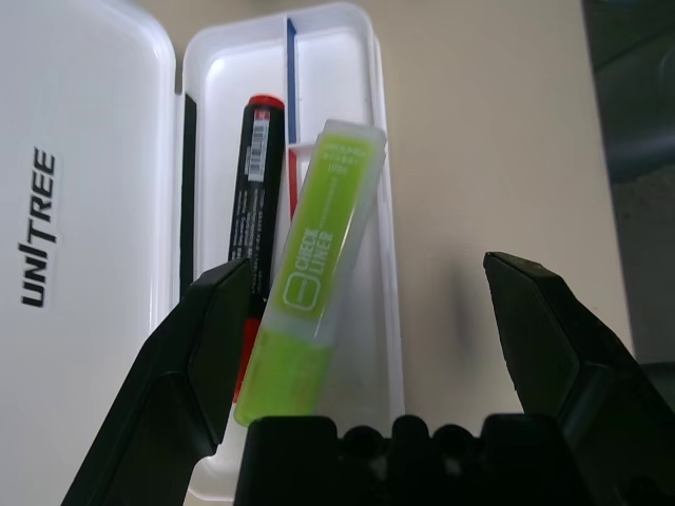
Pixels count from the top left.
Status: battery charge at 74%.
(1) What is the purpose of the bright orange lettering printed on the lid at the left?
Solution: The lettering on the lid is black rather than orange, and it reads "UNITREE".
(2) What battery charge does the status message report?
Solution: The reported battery charge is 74%.
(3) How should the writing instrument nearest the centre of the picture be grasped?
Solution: Gently, across its narrow sides.
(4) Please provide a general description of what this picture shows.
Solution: The picture shows an open white case on a beige surface, holding a lime-green highlighter and a black marker with red ends, with dark gripper fingers in the foreground.
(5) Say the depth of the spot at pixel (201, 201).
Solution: approx. 18.5 centimetres
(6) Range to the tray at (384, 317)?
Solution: approx. 16.4 centimetres
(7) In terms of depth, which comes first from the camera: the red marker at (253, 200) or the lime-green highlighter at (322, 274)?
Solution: the lime-green highlighter
